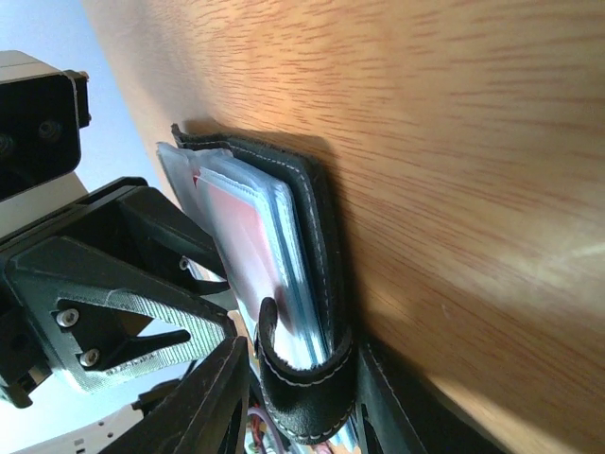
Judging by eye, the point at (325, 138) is 3 inches from the camera.
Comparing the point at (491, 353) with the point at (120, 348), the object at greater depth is the point at (120, 348).
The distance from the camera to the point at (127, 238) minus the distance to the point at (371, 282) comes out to 4 inches.
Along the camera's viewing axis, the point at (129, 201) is 7 inches out.
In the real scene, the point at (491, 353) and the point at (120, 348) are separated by 6 inches, point to point.
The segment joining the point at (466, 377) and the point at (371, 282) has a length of 1 inch.
